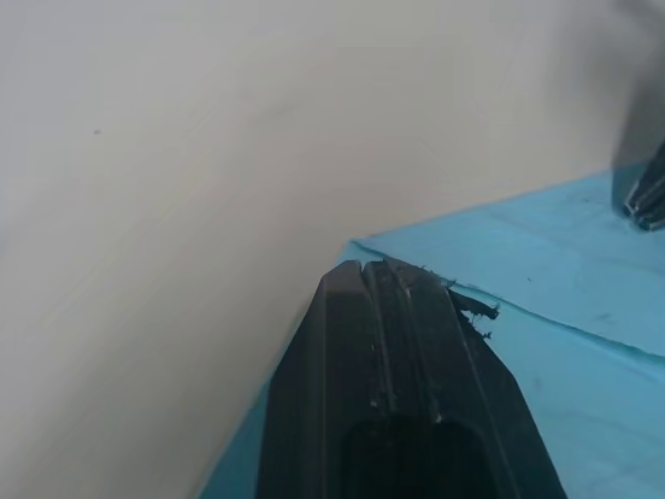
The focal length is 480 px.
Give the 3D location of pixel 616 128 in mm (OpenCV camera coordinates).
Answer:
(75, -32, 122)

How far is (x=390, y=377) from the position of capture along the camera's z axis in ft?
0.199

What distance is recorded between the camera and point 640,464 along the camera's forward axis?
0.081 m

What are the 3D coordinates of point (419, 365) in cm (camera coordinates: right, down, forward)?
(1.1, 1.5, 6.2)

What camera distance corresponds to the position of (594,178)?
0.114 metres

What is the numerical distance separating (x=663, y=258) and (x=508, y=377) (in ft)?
0.206

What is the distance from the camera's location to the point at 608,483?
8.0 cm

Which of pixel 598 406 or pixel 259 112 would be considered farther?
pixel 259 112

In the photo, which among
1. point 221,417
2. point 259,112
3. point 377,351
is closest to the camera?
point 377,351

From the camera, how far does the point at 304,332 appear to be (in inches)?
2.84

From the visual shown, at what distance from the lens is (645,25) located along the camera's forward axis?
0.468 feet

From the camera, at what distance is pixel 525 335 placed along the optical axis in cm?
9.2

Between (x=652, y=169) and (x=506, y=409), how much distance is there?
73mm

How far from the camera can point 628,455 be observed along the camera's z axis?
0.268 feet

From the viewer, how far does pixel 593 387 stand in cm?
8.7

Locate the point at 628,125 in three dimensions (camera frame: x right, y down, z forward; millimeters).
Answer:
(78, -33, 122)

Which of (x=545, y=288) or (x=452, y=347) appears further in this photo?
(x=545, y=288)

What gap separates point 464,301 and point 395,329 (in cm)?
3.5

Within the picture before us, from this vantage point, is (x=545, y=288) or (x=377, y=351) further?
(x=545, y=288)

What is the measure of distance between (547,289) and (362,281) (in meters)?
0.044

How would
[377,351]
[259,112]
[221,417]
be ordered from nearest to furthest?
[377,351] < [221,417] < [259,112]

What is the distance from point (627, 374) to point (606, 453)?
1.5 centimetres
